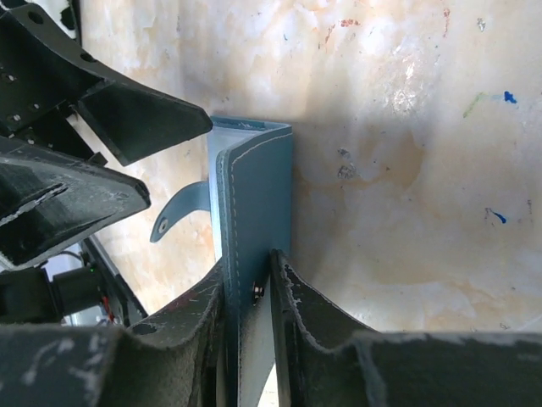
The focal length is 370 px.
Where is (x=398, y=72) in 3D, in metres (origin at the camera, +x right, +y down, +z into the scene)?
(0.043, -0.044, 0.124)

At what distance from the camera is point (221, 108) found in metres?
0.212

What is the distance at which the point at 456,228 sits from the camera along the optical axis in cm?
12.0

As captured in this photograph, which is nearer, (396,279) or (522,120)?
(522,120)

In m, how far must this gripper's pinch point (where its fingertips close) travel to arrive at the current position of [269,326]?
0.029

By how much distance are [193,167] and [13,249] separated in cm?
12.0

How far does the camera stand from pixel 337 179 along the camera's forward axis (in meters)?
0.155

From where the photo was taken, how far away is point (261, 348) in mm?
143

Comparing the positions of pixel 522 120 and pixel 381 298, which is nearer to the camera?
pixel 522 120

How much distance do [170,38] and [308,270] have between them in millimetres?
176

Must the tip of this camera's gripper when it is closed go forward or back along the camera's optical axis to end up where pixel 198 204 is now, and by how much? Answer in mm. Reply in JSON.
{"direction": "forward", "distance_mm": 104}

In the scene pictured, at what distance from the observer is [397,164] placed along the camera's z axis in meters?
0.132

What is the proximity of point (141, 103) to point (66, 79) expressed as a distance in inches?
1.85

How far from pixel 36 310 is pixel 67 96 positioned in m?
0.375

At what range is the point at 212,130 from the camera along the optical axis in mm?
207

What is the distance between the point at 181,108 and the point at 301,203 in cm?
8.2

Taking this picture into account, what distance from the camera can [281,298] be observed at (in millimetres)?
94

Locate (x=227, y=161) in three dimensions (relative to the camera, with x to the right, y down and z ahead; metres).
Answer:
(-0.013, -0.013, 0.110)

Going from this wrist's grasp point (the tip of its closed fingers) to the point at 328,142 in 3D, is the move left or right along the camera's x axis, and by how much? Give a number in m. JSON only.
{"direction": "right", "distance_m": 0.031}

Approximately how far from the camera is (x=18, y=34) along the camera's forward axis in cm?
19.5

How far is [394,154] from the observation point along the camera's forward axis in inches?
5.20

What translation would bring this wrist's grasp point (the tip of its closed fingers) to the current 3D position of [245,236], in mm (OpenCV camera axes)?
(-2, -10, -26)

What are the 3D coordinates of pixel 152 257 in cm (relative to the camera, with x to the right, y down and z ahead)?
(-12.0, 5.4, 36.8)

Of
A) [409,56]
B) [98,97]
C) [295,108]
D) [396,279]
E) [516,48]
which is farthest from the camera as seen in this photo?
[98,97]

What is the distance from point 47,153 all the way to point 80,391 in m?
0.142

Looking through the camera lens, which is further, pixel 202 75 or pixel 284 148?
pixel 202 75

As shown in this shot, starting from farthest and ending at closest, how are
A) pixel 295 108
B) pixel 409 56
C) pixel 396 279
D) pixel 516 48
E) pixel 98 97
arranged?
pixel 98 97
pixel 295 108
pixel 396 279
pixel 409 56
pixel 516 48
